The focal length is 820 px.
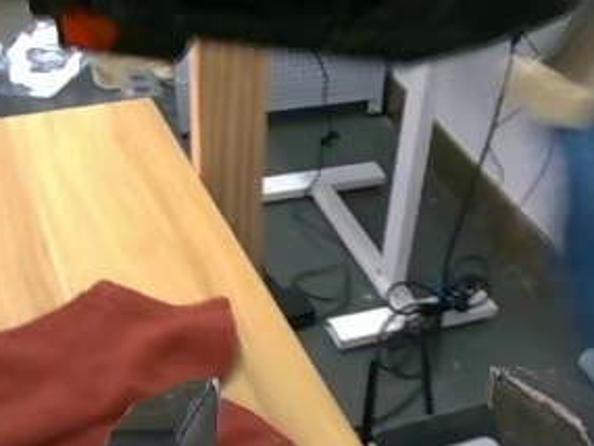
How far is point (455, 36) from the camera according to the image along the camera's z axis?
14.4cm

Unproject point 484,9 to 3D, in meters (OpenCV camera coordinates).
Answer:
(0.032, -0.035, 0.140)

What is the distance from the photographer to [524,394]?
3.64 inches

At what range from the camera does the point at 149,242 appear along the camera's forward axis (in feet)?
1.539

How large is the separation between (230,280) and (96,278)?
0.073 meters

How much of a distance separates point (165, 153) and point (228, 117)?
0.178ft

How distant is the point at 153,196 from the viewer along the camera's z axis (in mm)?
511

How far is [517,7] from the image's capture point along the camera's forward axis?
0.139m

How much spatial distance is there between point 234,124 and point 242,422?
0.802ft

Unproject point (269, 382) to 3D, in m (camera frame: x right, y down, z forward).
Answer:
(-0.013, 0.077, 0.382)

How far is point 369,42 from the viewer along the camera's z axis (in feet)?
0.490

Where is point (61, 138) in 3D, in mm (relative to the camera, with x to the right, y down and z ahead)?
(-161, -57, 562)

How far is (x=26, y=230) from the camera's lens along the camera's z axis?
0.473m

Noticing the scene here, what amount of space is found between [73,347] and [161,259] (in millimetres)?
86

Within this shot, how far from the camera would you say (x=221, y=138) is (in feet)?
1.774

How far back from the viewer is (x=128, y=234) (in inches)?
18.72
